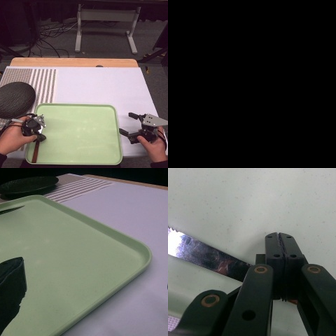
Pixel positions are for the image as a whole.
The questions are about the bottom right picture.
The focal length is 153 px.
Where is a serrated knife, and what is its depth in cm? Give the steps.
Pixel: (181, 246)
Opposite edges: (176, 256), (185, 234)
Span in the image = √((185 - 176)² + (256 - 234)²) = 24 px
Physical span ≈ 1.5 cm
Distance from the camera = focal length × physical span / span in the image = 153 × 1.5 / 24 = 9.6 cm
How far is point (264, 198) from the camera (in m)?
0.11
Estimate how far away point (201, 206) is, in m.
0.10
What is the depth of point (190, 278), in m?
0.10
